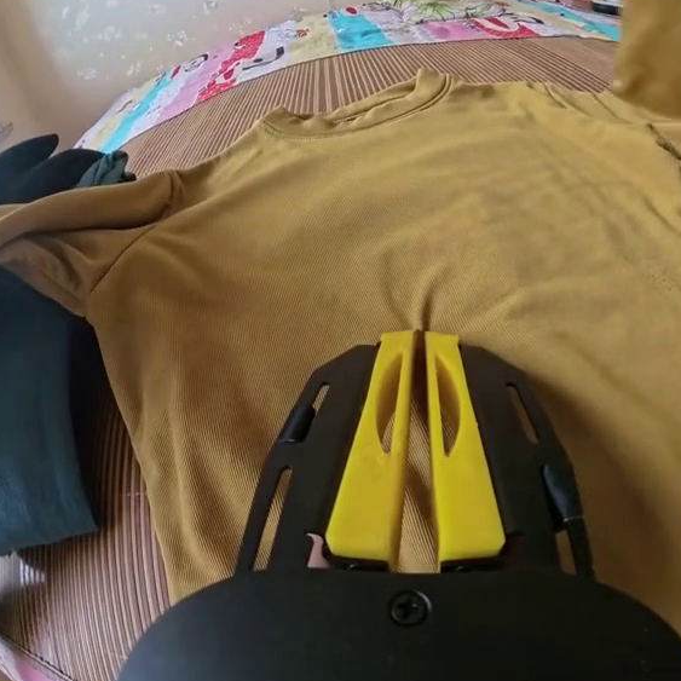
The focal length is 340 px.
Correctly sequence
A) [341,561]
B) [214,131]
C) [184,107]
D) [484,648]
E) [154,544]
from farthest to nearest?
[184,107], [214,131], [154,544], [341,561], [484,648]

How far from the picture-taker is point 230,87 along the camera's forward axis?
64.1 centimetres

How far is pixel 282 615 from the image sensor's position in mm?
47

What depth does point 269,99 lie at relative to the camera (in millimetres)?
503

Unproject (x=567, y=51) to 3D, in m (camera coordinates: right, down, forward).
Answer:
(0.401, -0.585, 0.420)

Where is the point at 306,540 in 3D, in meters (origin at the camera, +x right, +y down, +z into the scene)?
(-0.009, 0.041, 0.064)

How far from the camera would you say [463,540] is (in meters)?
0.059

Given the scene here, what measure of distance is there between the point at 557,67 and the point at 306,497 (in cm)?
68.0

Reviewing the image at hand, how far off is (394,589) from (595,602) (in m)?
0.035

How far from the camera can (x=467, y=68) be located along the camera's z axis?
1.383 feet

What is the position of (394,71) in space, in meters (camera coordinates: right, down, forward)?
(0.063, -0.441, 0.457)

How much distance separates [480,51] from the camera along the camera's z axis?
0.468m

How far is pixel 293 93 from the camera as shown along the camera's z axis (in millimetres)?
489

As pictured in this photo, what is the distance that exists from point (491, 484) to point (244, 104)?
67.8 cm

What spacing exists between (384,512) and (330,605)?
0.96 inches

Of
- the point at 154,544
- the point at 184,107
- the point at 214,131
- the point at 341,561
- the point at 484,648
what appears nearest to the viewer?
the point at 484,648

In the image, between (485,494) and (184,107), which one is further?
(184,107)

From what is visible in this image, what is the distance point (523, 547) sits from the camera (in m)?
0.054

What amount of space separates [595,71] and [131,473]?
2.571ft

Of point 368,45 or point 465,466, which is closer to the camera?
point 465,466

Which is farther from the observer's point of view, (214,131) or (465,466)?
(214,131)

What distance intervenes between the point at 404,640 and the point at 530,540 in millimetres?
33

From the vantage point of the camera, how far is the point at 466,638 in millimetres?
38
